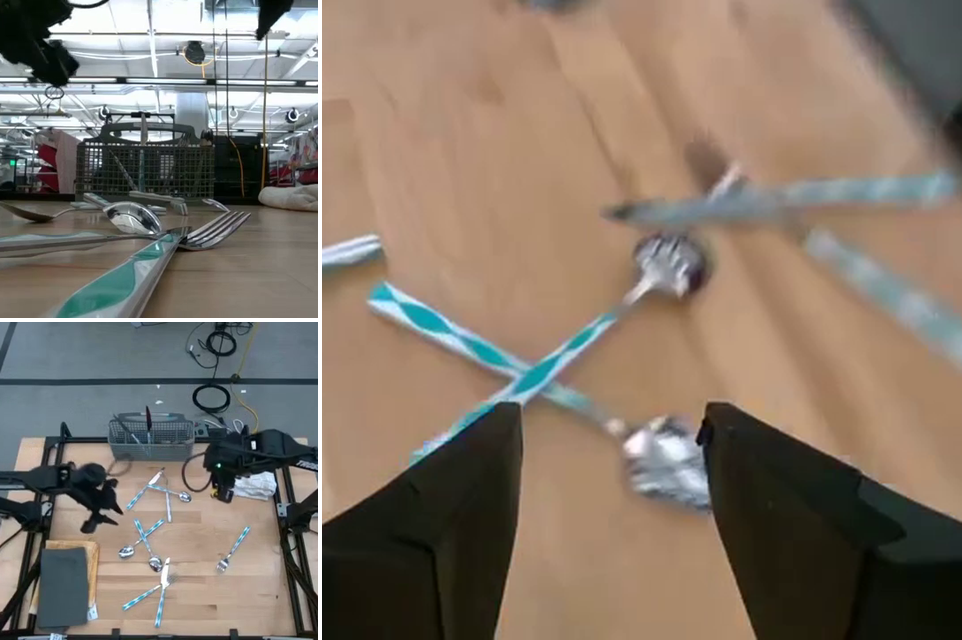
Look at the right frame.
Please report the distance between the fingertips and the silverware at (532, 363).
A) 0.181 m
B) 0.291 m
A)
